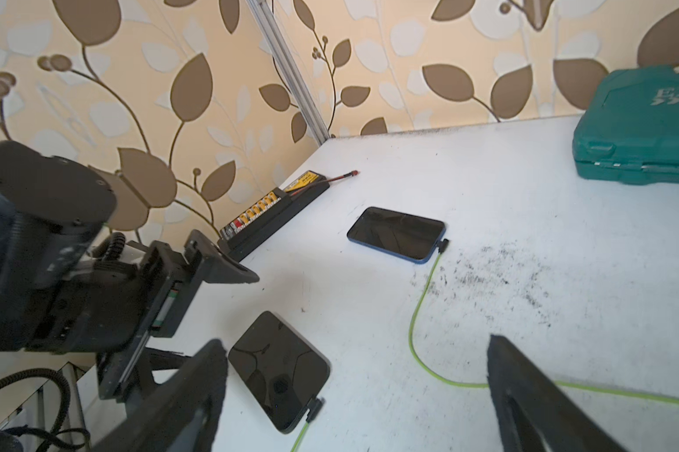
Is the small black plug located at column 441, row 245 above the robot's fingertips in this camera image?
yes
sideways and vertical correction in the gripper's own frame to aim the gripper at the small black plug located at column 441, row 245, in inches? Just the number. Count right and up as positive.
[+4.6, -5.8]
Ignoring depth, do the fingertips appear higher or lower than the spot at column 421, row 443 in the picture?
higher
